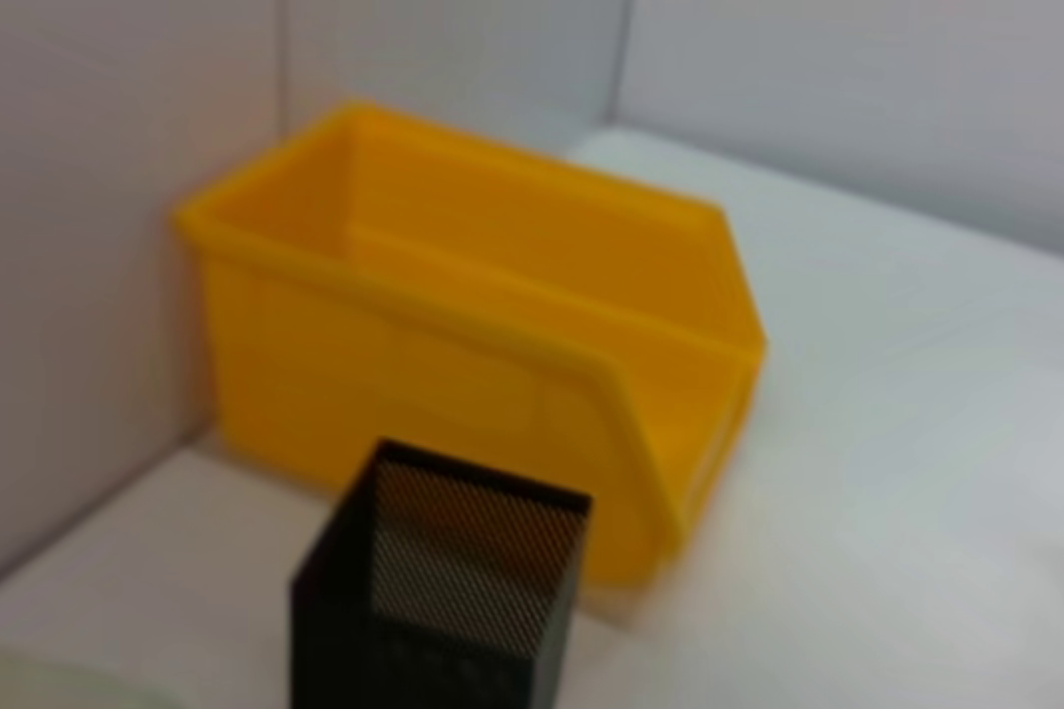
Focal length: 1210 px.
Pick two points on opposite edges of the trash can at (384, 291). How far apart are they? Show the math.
True size: about 25.4 cm
Edges: (183, 206), (736, 442)
Size in the image = sqrt((736 - 183)^2 + (442 - 206)^2) = 601 px
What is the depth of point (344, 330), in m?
0.471
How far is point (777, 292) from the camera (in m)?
0.720
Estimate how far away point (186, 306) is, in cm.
52.2
